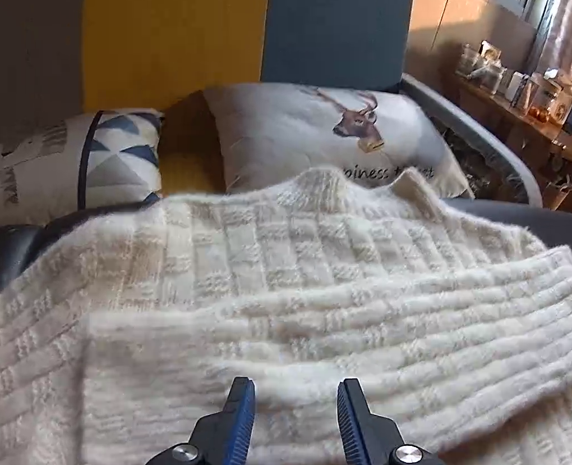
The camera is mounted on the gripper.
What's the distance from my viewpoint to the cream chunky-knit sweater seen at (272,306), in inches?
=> Looks like 7.0 inches.
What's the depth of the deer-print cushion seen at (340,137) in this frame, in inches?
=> The deer-print cushion seen at (340,137) sits about 23.4 inches away.
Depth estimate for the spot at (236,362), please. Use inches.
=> Depth: 5.9 inches.
